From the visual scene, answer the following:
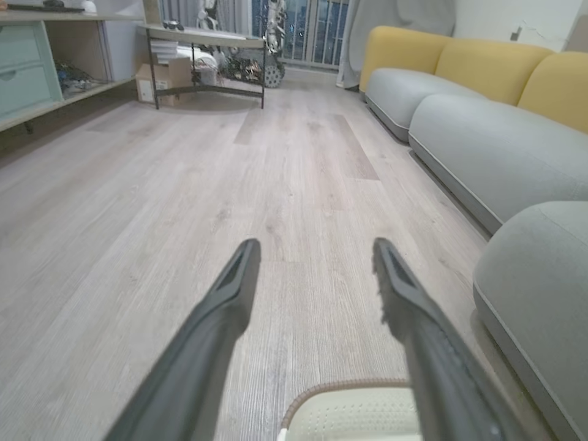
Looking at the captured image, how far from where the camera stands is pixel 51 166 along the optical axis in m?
1.248

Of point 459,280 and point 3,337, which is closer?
point 3,337

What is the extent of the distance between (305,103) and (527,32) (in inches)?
67.38

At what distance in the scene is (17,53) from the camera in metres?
1.150

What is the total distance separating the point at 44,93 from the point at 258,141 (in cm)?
92.9

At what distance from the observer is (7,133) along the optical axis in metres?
1.487

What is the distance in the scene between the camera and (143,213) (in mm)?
1021

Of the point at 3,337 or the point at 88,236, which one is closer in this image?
the point at 3,337

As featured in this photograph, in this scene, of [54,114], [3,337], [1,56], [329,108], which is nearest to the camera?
[3,337]

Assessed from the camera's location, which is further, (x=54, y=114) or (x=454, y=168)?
(x=54, y=114)

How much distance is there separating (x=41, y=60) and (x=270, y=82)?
2017 millimetres

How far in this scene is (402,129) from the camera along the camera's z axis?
180.9cm

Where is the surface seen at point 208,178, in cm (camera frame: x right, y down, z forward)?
(-34.3, -17.1, 125.0)

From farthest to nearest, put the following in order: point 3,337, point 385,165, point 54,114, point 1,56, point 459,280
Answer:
point 54,114, point 385,165, point 1,56, point 459,280, point 3,337

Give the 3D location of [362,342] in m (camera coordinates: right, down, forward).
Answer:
(0.150, 0.270, 0.659)

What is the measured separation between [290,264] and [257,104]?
5.959ft

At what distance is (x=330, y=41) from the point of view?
3.424 metres

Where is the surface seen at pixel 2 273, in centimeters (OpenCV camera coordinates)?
(-70.8, 12.9, 77.3)

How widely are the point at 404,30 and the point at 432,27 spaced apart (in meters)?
0.682

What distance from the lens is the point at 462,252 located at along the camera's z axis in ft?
3.137

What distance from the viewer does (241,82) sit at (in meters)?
2.978

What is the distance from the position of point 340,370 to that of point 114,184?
1.034 m

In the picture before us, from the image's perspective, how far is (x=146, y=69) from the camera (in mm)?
1962
